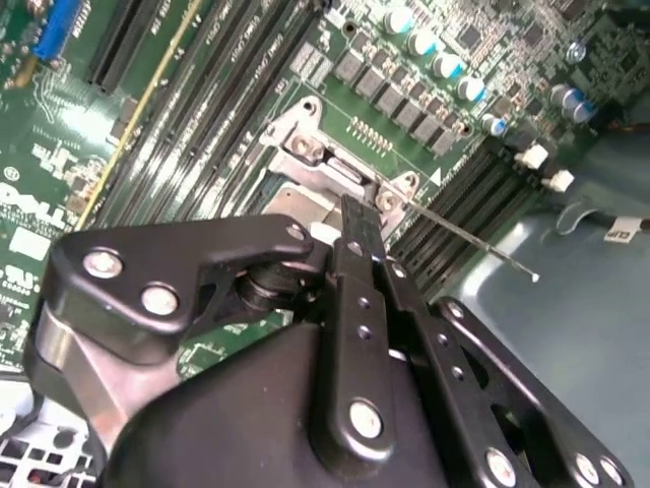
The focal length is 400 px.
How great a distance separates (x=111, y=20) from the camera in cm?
13.2

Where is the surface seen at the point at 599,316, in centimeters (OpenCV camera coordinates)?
(10.6, 2.9, 15.3)

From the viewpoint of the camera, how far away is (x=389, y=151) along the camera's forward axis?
6.86 inches

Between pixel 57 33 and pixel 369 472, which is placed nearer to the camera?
pixel 369 472

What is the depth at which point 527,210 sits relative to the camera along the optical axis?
0.655 feet

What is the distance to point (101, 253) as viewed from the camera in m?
0.07

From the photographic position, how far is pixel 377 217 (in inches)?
6.42

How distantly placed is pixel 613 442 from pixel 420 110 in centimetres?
13.4

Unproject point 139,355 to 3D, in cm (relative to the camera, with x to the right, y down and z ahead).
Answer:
(-3.1, 1.9, 6.7)

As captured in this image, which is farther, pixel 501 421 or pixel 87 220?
pixel 87 220

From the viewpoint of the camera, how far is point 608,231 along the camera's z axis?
0.17 metres

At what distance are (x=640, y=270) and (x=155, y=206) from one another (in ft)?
0.63

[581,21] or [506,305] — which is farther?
[506,305]

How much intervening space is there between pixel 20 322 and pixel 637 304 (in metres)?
0.26

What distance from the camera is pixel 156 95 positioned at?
0.15m

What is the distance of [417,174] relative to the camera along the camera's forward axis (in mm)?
181

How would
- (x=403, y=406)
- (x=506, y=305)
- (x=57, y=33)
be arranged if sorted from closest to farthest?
(x=403, y=406), (x=57, y=33), (x=506, y=305)

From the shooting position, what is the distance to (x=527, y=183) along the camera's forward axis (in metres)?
0.18

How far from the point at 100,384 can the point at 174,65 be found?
0.12 m

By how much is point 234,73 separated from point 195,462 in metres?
0.13

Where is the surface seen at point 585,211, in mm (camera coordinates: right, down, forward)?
(115, -13, 174)

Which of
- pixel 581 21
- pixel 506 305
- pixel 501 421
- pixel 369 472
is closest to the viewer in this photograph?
pixel 369 472

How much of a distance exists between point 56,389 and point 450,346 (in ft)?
0.28
